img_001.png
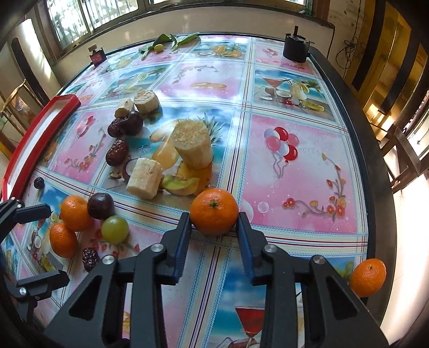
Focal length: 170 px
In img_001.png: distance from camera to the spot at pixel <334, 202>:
4.7 in
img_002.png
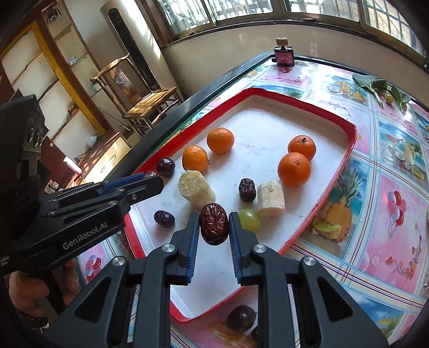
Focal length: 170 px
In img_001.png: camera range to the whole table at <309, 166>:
5.5 in
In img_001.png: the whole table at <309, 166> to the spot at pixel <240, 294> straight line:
5.0 in
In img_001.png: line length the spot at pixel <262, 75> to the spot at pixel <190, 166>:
7.8 in
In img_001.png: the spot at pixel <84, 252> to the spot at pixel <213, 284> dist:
4.6 in
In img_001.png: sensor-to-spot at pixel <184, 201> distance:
5.2 in
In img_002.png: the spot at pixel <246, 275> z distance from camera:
2.5 in
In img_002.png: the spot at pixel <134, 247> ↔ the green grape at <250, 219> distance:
4.7 in
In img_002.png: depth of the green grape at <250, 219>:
5.3 in
